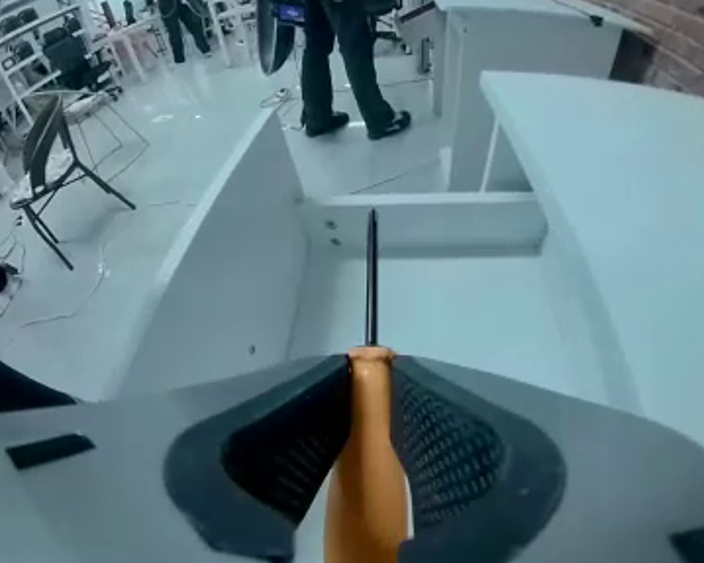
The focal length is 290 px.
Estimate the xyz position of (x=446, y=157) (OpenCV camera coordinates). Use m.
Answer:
(0.414, -0.534, 1.183)

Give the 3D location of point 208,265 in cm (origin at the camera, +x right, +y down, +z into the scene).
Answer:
(-9.2, -0.8, 18.4)

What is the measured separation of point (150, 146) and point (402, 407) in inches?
99.99

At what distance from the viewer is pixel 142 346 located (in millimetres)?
134

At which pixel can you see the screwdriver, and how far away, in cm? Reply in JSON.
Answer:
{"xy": [365, 479], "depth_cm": 10.5}

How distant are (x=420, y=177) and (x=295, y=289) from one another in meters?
1.085

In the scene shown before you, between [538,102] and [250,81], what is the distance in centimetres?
286.8

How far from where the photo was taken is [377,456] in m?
0.107

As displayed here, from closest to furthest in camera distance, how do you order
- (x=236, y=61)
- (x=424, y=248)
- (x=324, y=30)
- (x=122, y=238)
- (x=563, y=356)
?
(x=563, y=356), (x=424, y=248), (x=324, y=30), (x=122, y=238), (x=236, y=61)

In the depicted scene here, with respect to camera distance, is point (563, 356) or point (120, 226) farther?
point (120, 226)

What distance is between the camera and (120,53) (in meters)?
2.681

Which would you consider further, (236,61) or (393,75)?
(236,61)

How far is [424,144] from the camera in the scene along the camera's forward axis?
1.372 metres

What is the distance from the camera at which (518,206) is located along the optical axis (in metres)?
0.279

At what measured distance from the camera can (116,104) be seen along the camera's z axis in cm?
262.4

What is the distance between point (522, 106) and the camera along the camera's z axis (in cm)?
16.6

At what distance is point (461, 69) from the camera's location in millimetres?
620

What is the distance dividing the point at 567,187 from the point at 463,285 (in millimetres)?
207
